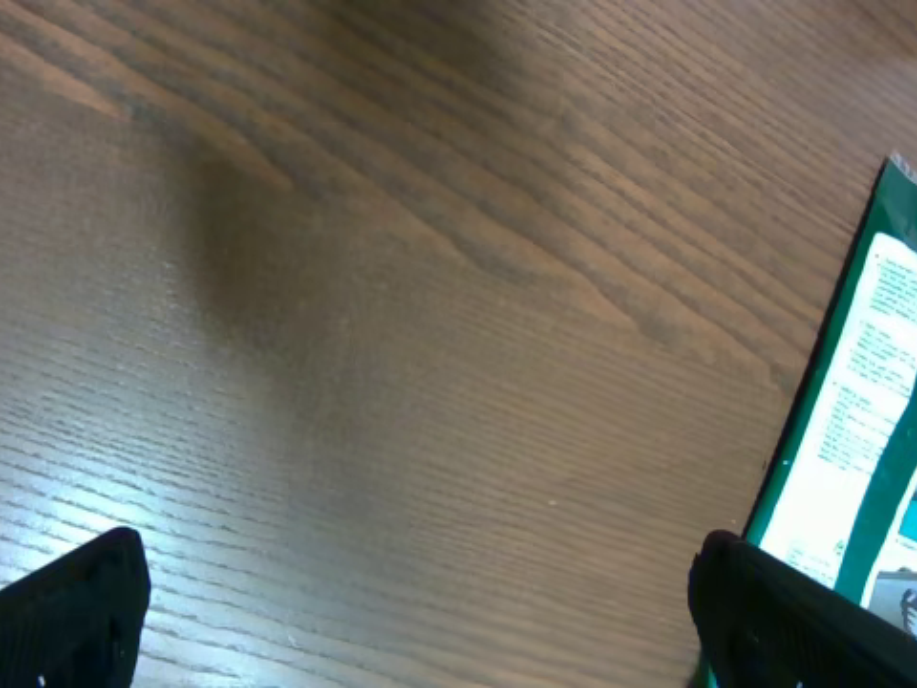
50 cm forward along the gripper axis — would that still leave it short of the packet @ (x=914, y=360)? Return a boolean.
False

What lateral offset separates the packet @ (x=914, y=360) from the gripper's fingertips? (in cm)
Right 25.5 cm

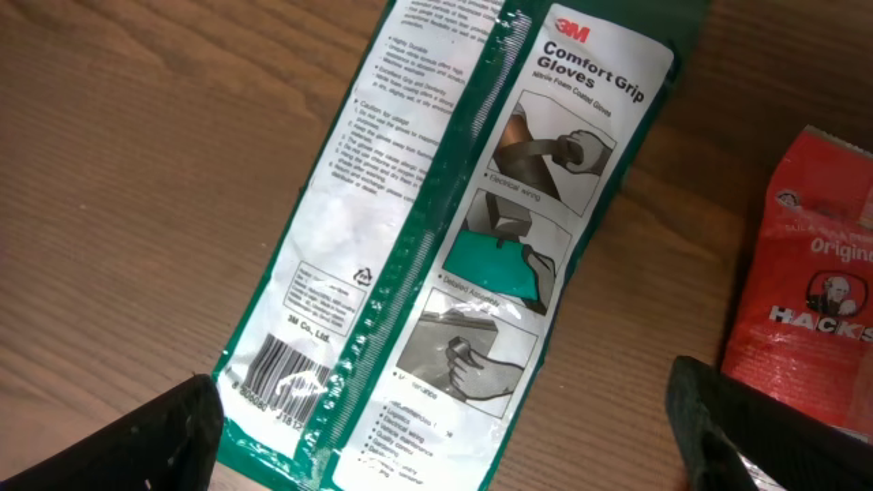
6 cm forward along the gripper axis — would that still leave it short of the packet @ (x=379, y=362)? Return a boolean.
True

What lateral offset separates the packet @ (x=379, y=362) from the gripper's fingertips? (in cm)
Left 2.3 cm

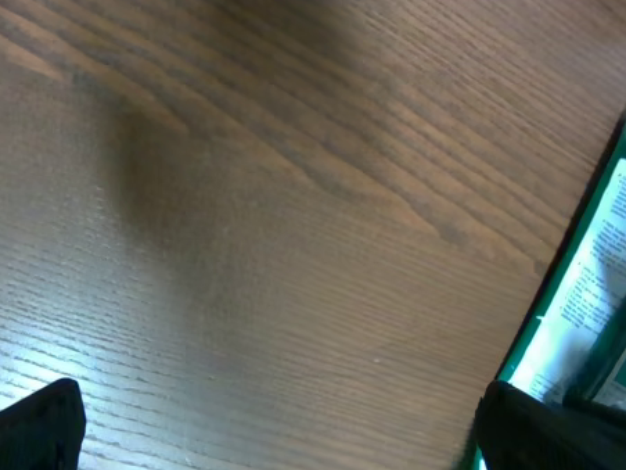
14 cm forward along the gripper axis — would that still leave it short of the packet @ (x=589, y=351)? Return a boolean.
True

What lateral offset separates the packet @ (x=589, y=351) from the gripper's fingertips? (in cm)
Right 21.6 cm

